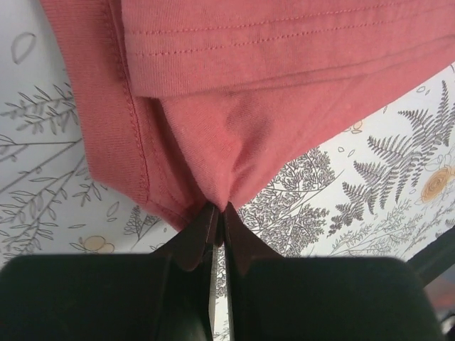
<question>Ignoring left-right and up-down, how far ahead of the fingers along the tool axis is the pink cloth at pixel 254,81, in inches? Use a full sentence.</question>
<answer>The pink cloth at pixel 254,81 lies ahead of the gripper tips, along the gripper axis, by 1.0in.</answer>
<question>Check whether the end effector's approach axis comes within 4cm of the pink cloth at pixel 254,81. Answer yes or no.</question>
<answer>no</answer>
